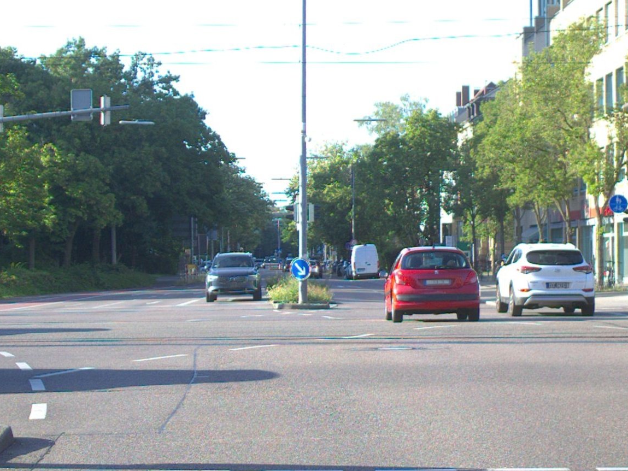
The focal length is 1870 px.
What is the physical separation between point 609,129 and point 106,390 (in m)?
60.1

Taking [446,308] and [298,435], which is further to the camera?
[446,308]

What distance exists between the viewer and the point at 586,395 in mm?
16909

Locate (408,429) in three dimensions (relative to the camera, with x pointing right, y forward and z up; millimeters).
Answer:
(718, 14216, -1461)

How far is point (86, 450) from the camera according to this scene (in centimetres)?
1309

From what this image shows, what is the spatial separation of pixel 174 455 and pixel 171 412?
3.02 metres

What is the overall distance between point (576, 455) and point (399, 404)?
382cm

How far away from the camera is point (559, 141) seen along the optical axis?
75.3 metres

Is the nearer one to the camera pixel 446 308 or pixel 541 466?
pixel 541 466

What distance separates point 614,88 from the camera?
258ft

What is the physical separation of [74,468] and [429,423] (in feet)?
12.1

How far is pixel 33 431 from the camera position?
1431 cm

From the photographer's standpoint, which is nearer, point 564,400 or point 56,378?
point 564,400

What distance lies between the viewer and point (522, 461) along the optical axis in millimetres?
12281

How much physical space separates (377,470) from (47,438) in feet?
10.3

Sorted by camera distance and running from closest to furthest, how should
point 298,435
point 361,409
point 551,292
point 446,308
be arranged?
1. point 298,435
2. point 361,409
3. point 446,308
4. point 551,292

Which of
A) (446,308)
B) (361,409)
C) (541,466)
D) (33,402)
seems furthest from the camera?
(446,308)

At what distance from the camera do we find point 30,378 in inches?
779

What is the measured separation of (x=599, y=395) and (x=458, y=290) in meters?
17.9

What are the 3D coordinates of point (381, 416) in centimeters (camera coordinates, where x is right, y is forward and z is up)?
(55, 1532, -147)

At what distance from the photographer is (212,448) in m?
13.1

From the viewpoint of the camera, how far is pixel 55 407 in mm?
16365

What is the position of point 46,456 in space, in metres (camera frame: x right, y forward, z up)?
(-1.83, 12.80, -1.50)
